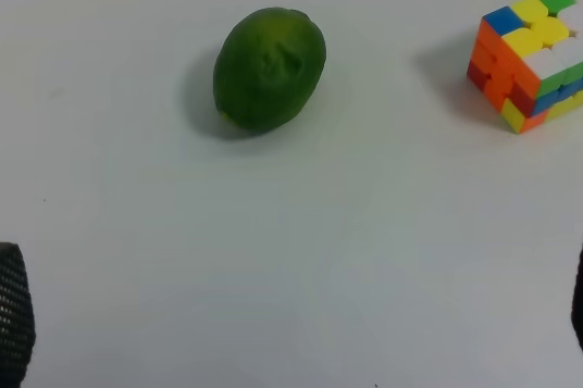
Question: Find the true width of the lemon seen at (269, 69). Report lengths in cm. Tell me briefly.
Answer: Around 5.1 centimetres, I'd say.

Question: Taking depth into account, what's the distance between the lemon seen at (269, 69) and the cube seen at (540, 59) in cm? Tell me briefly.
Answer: Somewhere around 12.7 centimetres.

